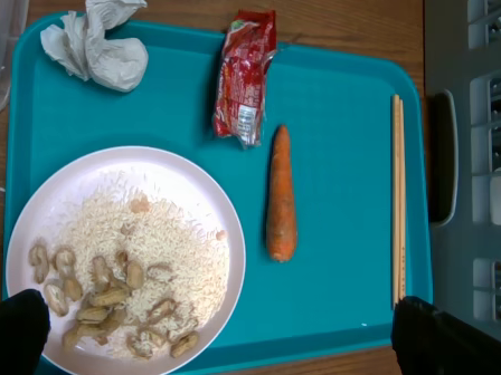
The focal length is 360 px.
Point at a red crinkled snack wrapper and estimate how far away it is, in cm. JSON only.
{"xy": [251, 39], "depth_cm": 33.6}
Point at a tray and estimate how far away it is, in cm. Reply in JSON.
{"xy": [313, 310], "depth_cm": 36.1}
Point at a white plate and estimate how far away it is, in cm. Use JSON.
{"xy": [159, 170], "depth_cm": 30.9}
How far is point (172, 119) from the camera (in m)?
0.331
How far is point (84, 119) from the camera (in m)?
0.306
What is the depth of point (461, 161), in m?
0.392
